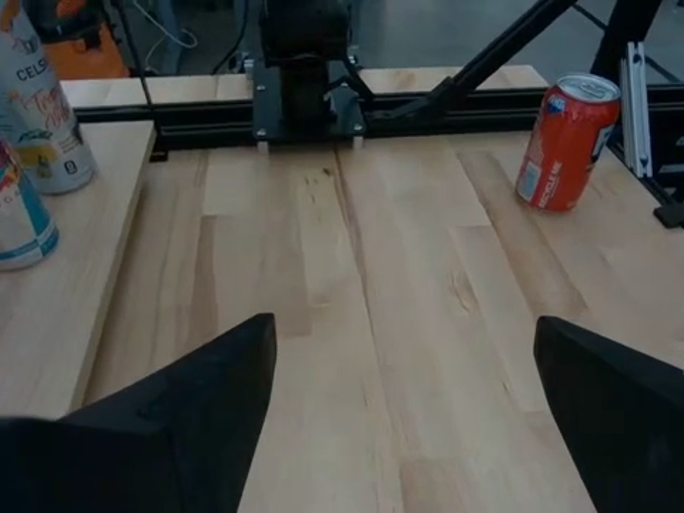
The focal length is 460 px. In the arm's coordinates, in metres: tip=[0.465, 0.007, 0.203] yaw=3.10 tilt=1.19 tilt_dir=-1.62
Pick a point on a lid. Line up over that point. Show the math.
Lid: at (590, 87)
Spot straight below the gripper: below the picture
Error right in the picture ≈ 0.173 m
Error up in the picture ≈ 0.329 m
Picture right, in the arm's axes = (cos(yaw), sin(yaw)) = (cos(3.10), sin(3.10)) = (-0.999, 0.042)
Picture up, in the arm's axes = (-sin(yaw), cos(yaw)) = (-0.042, -0.999)
Move = error right × picture right + error up × picture up = 0.173 × (-0.999, 0.042) + 0.329 × (-0.042, -0.999) = (-0.187, -0.321) m
New position = tip + move = (0.465, 0.007) + (-0.187, -0.321) = (0.278, -0.314) m
Distance to move = √((-0.187)² + (-0.321)²) = 0.371 m
Lined up before the move (within 0.02 m)? 0.371 ≥ 0.02, so no
